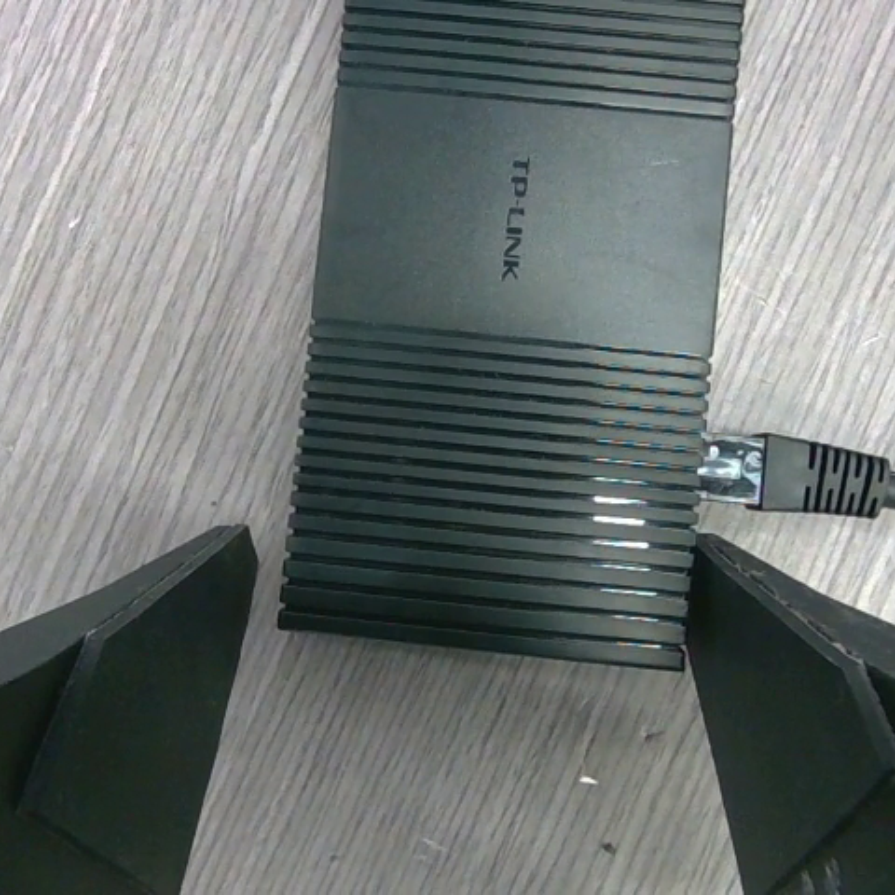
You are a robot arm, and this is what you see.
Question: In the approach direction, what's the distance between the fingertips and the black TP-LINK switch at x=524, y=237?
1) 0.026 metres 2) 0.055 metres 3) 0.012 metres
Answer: 1)

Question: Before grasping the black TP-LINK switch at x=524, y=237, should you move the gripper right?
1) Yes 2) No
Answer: 1)

